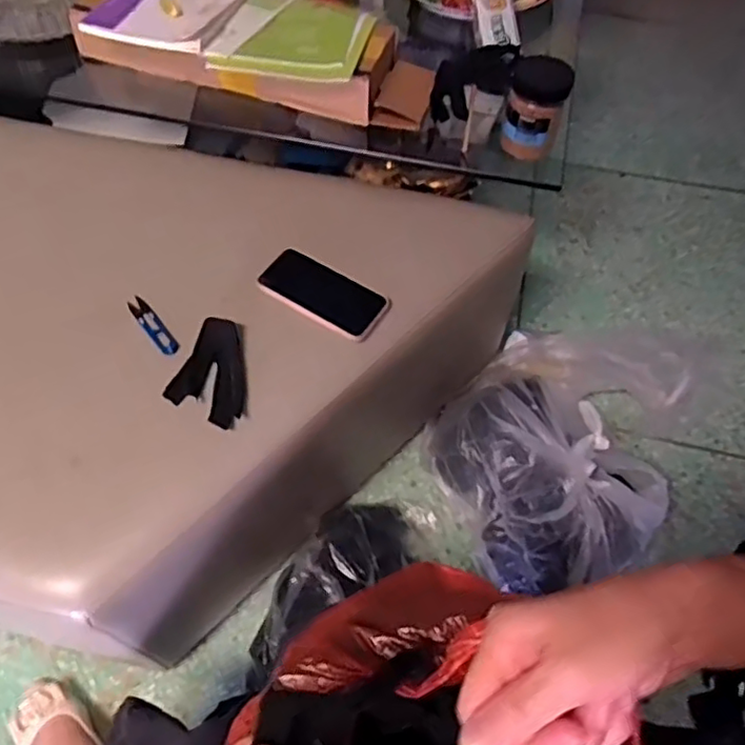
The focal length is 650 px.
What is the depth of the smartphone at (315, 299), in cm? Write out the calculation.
Edge pixels: (268, 265), (377, 323)
True size parallel to the image plane ≈ 15.4 cm
Apparent size = sqrt((377 - 268)^2 + (323 - 265)^2) = 123 px
Depth = focal length * true size / apparent size = 650 * 15.4 / 123 = 81.4 cm
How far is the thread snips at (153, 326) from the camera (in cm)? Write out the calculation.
Edge pixels: (133, 299), (176, 353)
True size parallel to the image plane ≈ 8.3 cm
Apparent size = sqrt((176 - 133)^2 + (353 - 299)^2) = 69 px
Depth = focal length * true size / apparent size = 650 * 8.3 / 69 = 78.2 cm
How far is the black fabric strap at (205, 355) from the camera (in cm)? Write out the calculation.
Edge pixels: (227, 319), (177, 406)
True size parallel to the image plane ≈ 11.3 cm
Apparent size = sqrt((227 - 177)^2 + (406 - 319)^2) = 100 px
Depth = focal length * true size / apparent size = 650 * 11.3 / 100 = 73.5 cm
